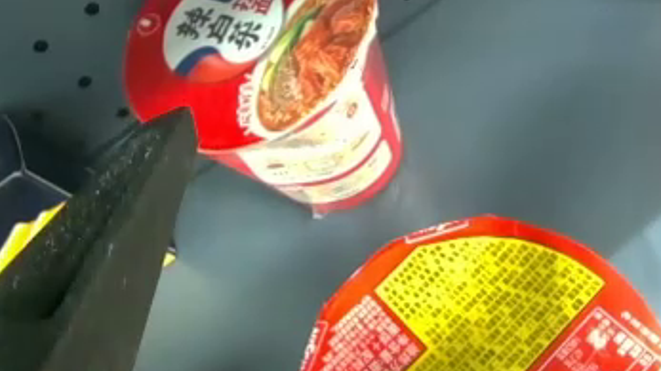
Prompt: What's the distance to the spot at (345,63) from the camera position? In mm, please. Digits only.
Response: 212

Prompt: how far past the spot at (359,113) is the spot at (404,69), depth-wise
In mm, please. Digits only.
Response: 99

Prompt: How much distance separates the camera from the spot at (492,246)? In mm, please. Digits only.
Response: 165

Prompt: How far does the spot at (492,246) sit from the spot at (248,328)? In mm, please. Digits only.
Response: 172

